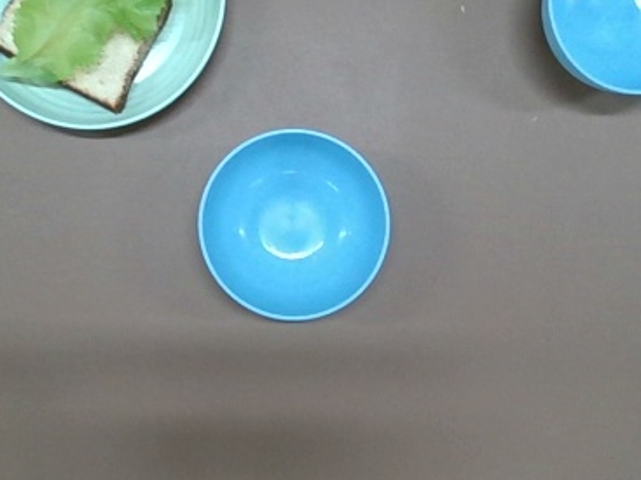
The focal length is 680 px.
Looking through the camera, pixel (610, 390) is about 56 cm away.
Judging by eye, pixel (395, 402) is 55 cm from the camera.
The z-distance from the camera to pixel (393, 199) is 54 cm.
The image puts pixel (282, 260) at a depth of 52 cm.
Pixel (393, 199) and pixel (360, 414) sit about 17 cm from each other.
